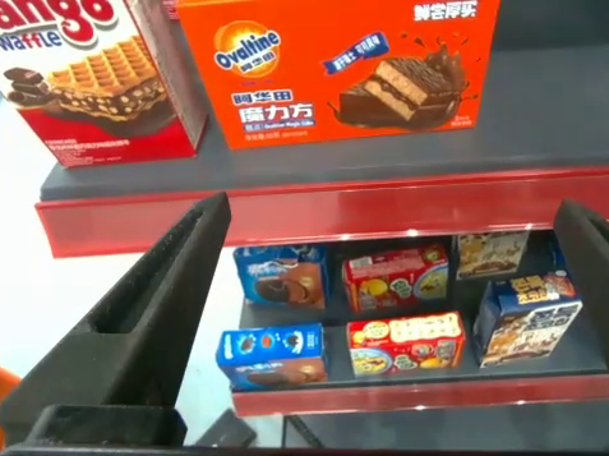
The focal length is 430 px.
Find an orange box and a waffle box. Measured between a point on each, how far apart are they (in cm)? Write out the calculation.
Orange box: pixel (326, 70), depth ≈ 23.9 cm
Waffle box: pixel (93, 81), depth ≈ 23.3 cm
Difference in the image plane ≈ 12.9 cm
Depth difference = 23.9 − 23.3 = 0.6 cm
Straight-line distance = √(difference in the image plane² + depth difference²) = √(12.9² + 0.6²) = 12.9 cm
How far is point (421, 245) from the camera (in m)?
0.590
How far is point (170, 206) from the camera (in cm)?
26.5
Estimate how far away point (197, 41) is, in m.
0.221
